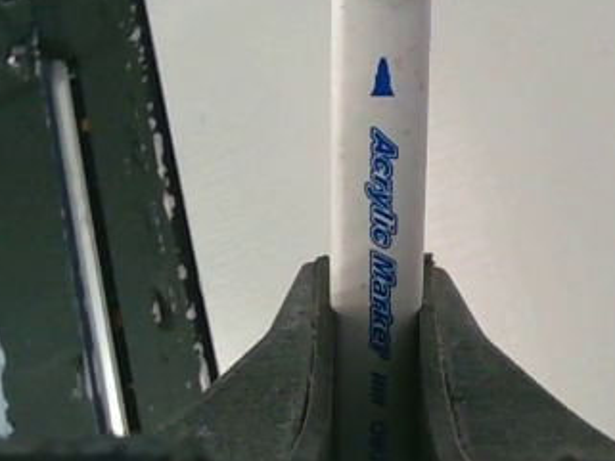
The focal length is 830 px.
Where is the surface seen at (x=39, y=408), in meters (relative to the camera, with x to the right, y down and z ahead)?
(-0.121, 0.080, 0.393)

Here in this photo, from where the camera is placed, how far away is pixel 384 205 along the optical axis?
0.356 feet

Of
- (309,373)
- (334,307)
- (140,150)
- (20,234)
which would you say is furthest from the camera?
(20,234)

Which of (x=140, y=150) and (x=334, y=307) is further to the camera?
(x=140, y=150)

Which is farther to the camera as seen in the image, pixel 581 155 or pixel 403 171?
pixel 581 155

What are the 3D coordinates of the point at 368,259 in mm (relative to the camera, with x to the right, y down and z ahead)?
(8, 4, 110)

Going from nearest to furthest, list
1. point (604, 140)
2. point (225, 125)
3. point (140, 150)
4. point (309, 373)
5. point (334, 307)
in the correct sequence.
point (309, 373) < point (334, 307) < point (604, 140) < point (225, 125) < point (140, 150)

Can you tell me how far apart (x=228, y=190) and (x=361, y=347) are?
24.0 cm

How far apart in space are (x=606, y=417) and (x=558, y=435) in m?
0.20

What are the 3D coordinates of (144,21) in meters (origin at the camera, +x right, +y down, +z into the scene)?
(-0.074, -0.096, 0.384)

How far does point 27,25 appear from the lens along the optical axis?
418 millimetres

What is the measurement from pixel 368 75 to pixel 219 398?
0.143ft

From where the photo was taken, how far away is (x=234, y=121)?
349 mm

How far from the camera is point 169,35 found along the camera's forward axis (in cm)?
37.3

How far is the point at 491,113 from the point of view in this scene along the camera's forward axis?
284mm

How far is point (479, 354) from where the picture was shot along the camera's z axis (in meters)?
0.10

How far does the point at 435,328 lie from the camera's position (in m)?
0.11

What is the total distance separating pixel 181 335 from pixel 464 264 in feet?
0.43

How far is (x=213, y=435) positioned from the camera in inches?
3.13

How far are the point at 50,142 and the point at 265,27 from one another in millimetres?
127

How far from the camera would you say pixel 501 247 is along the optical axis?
279 millimetres

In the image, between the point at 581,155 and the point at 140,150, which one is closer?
the point at 581,155

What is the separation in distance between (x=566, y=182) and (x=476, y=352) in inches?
7.13
